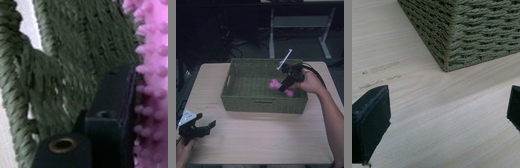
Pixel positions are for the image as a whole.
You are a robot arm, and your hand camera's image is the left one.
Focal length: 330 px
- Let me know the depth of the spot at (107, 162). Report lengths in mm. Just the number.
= 71
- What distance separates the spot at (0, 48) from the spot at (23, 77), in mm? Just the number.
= 13
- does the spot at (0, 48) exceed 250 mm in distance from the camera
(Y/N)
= N
